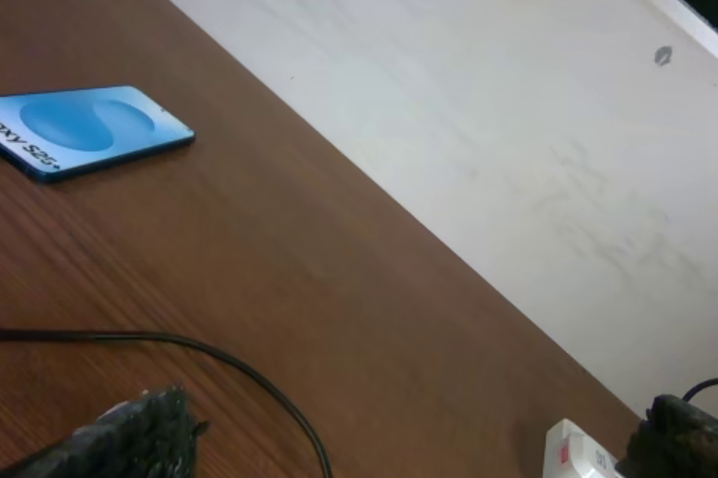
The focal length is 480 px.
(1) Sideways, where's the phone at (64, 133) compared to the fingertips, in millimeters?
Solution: left: 253
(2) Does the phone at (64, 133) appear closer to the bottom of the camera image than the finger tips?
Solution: no
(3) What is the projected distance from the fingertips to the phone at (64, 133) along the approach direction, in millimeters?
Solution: 259
